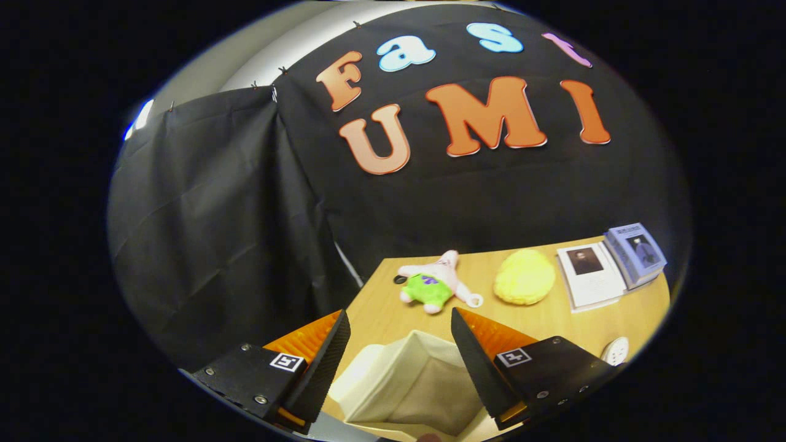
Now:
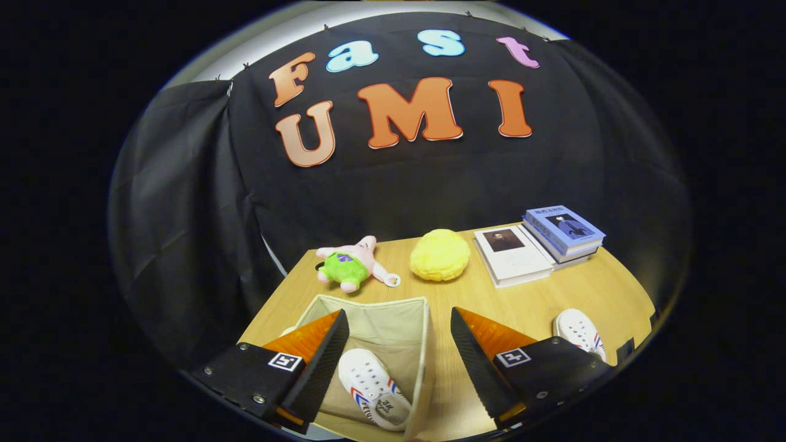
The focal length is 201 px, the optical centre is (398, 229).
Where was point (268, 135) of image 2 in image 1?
[332, 141]
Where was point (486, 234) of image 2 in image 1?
[569, 253]
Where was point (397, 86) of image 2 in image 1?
[468, 87]
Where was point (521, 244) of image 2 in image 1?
[600, 267]
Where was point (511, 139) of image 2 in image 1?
[593, 146]
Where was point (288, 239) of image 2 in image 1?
[363, 247]
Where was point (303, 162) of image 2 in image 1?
[375, 169]
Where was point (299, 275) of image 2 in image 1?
[377, 287]
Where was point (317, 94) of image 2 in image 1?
[378, 96]
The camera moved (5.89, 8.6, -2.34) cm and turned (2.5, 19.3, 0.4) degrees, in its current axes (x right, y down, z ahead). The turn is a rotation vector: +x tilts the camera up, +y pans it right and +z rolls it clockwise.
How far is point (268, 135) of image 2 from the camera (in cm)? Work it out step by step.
Match in image 1: (332, 141)
Lens distortion: too large to triangulate
Depth by eye ~ 69.9 cm
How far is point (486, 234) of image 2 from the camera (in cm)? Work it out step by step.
Match in image 1: (569, 253)
Lens distortion: too large to triangulate
Depth by eye ~ 62.2 cm
